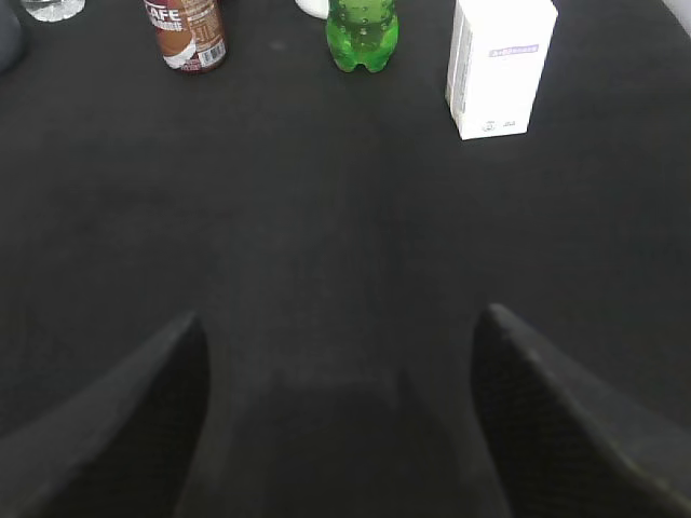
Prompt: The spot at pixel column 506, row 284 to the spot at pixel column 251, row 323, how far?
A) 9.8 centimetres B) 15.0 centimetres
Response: B) 15.0 centimetres

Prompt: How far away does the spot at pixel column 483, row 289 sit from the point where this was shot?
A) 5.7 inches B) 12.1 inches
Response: B) 12.1 inches

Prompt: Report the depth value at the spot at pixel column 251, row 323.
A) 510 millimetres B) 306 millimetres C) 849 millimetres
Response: B) 306 millimetres

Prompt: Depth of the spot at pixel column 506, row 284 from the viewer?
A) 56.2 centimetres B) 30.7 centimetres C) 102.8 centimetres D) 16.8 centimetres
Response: B) 30.7 centimetres

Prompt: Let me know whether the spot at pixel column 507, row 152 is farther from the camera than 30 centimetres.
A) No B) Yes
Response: B) Yes

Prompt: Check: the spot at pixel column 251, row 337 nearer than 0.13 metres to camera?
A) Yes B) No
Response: B) No

